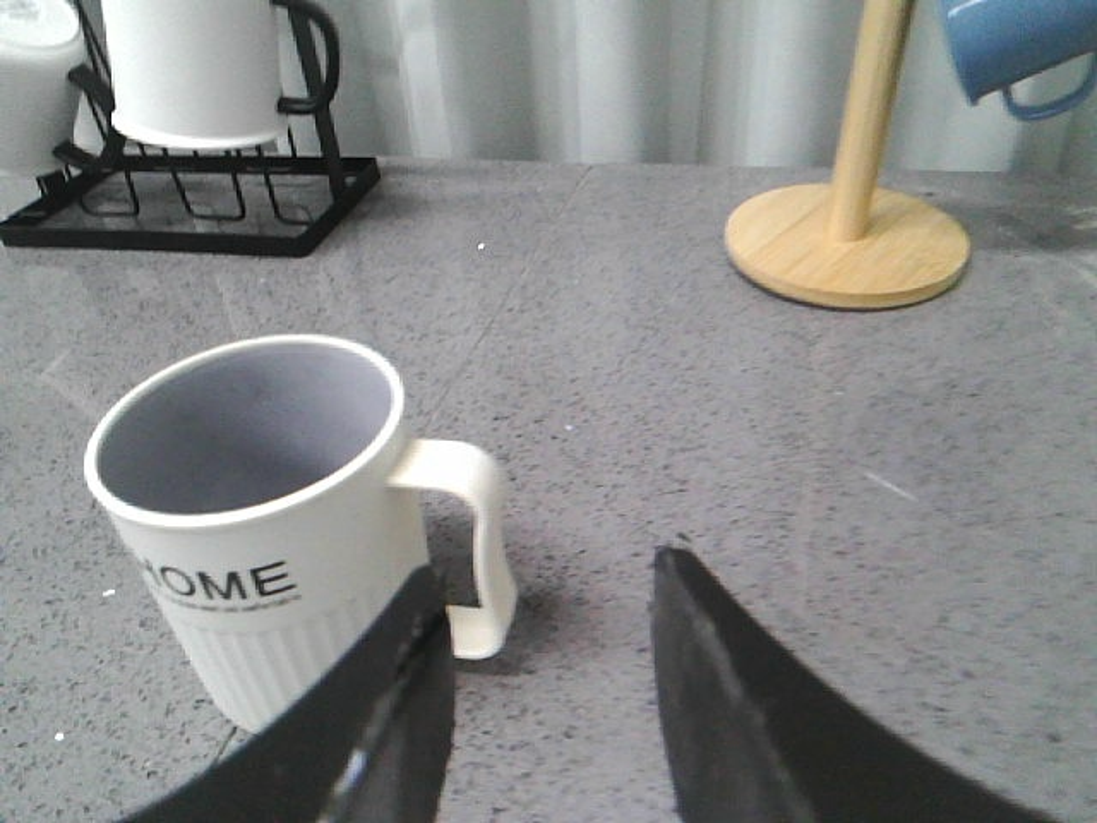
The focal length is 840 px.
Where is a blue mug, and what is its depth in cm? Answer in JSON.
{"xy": [1003, 42], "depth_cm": 35.3}
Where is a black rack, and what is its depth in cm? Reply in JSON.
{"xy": [257, 201], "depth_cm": 58.8}
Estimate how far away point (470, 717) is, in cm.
25.5
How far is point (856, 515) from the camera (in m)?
0.312
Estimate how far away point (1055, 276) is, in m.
0.439
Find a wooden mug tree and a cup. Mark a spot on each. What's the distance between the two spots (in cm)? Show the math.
Wooden mug tree: pixel (840, 244), depth ~ 45.5 cm
Cup: pixel (257, 475), depth ~ 27.2 cm
Difference across the image ~ 27.3 cm
Depth difference = 45.5 - 27.2 = 18.3 cm
Distance = sqrt(difference across the image**2 + depth difference**2) = sqrt(27.3**2 + 18.3**2) = 32.9 cm
